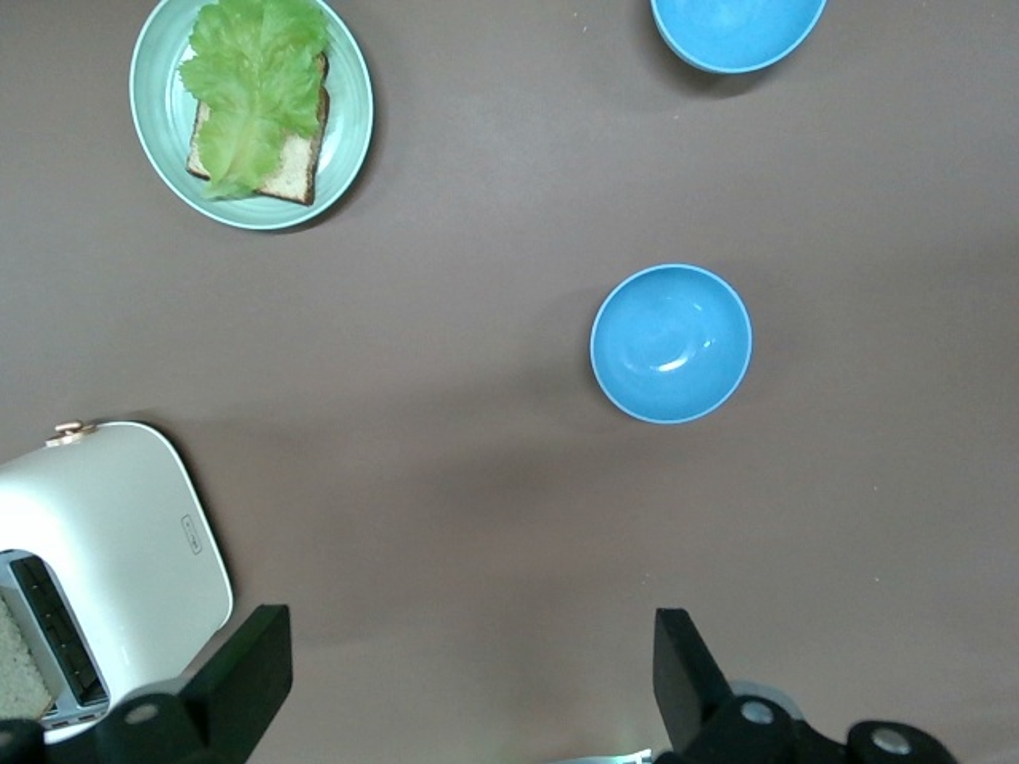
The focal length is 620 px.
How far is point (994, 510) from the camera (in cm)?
59.4
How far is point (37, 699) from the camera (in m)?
0.481
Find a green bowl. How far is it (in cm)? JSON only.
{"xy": [164, 107], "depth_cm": 51.4}
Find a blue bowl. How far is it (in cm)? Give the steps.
Pixel: (671, 335)
Edge pixels: (591, 343), (750, 343)
Size in pixels = 750 - 591 = 159 px
Actual size ≈ 13.3 cm
Depth = focal length × actual size / size in pixels = 620 × 13.3 / 159 = 51.9 cm
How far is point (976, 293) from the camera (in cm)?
54.5
